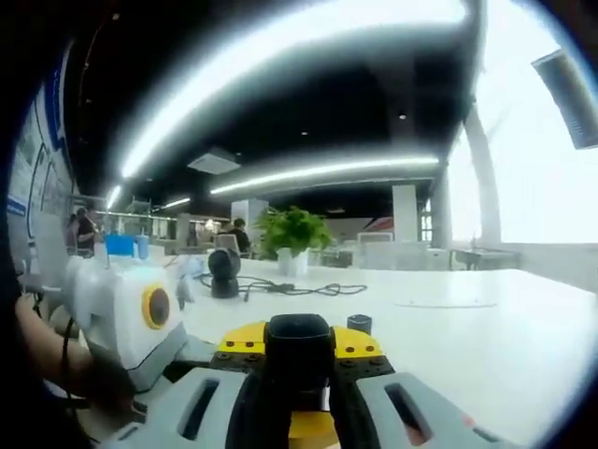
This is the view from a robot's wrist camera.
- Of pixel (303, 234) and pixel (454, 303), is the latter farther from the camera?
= Nope.
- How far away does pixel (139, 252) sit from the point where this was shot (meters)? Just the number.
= 0.92
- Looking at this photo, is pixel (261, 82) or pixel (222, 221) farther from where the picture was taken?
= pixel (222, 221)
